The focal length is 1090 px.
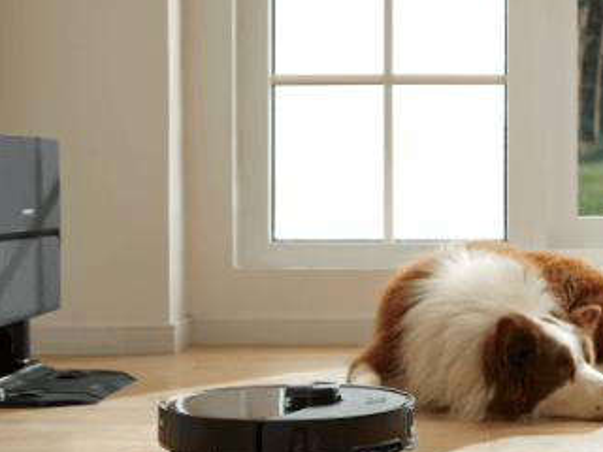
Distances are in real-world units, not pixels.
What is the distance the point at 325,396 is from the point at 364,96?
1.61m

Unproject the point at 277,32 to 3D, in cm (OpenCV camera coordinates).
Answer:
(-7, -56, 314)

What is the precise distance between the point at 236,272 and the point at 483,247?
0.86 m

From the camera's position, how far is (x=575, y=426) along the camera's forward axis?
184 centimetres

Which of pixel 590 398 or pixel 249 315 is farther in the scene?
pixel 249 315

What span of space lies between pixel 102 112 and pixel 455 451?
1586mm

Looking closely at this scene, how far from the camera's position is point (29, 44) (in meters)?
2.92

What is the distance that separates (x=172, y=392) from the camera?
2.27 meters

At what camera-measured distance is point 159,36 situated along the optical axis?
2.87m

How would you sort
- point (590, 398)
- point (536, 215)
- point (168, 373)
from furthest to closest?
point (536, 215)
point (168, 373)
point (590, 398)

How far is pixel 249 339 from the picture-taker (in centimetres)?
302

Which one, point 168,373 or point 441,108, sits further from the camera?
point 441,108

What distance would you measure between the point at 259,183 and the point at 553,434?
1.51m

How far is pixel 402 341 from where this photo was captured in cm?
212

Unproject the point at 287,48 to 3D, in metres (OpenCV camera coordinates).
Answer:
(-0.04, -0.51, 3.14)

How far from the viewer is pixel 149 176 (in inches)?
114

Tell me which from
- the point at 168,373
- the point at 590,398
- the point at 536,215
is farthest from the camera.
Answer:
the point at 536,215

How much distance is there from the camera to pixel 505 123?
300cm

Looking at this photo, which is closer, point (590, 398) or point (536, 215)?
point (590, 398)

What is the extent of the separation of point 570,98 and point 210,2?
104cm

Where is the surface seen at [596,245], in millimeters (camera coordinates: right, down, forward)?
(847, 58, 3061)

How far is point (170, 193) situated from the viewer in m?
2.91

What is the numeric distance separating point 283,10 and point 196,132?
441 mm
